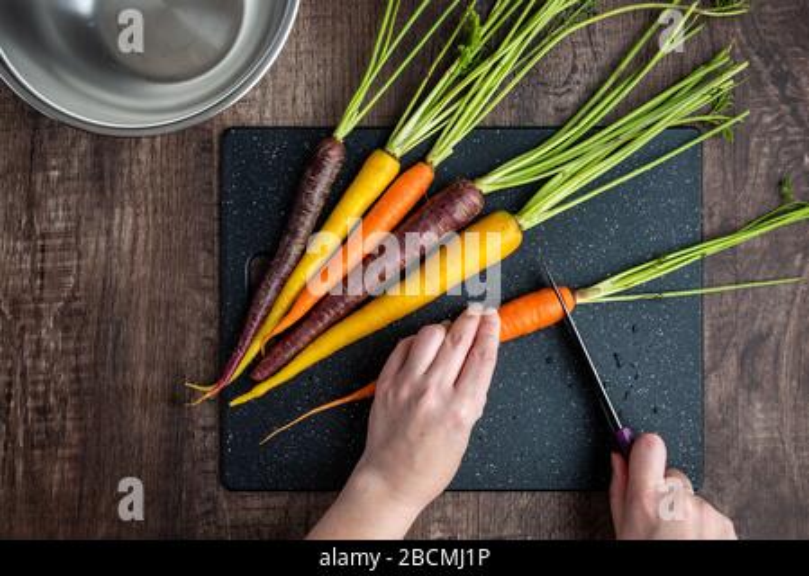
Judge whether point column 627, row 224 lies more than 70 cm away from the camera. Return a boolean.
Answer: True
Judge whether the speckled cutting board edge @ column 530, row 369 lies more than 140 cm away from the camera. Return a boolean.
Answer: False
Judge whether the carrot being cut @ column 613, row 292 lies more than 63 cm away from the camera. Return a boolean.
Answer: True
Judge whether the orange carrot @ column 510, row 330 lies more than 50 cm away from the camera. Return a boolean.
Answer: True
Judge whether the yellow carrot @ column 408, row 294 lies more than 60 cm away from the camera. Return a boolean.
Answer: True
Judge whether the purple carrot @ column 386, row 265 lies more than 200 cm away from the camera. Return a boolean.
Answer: False
